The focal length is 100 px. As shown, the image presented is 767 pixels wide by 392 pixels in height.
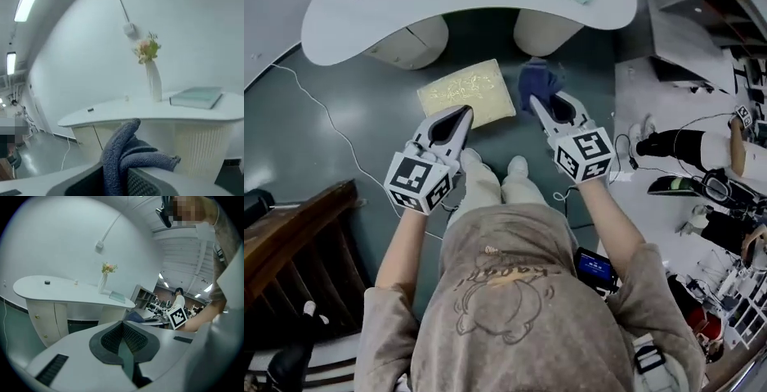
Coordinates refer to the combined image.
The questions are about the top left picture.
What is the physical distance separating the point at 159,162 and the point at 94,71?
3.646 feet

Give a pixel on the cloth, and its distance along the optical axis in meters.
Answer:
[121, 178], 0.079 meters

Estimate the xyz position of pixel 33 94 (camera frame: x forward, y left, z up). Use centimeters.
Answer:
(252.7, 292.2, 22.3)

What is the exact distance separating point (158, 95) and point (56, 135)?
2822mm

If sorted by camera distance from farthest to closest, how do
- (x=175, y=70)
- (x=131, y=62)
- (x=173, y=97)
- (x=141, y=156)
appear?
(x=131, y=62)
(x=175, y=70)
(x=173, y=97)
(x=141, y=156)

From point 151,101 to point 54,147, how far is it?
7.343ft

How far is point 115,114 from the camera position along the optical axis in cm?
45.2

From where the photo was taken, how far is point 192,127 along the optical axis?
0.312m

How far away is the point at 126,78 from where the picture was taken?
91.5 cm

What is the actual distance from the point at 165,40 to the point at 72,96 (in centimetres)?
135.7

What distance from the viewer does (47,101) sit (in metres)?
1.967

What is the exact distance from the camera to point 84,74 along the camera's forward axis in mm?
1167

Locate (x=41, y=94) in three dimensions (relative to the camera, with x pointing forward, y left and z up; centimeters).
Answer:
(209.2, 208.5, 17.4)

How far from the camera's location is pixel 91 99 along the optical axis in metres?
1.199

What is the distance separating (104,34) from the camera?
921mm

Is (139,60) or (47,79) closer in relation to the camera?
(139,60)

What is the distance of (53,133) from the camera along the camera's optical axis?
2.302 m

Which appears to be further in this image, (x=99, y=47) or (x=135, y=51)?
(x=99, y=47)
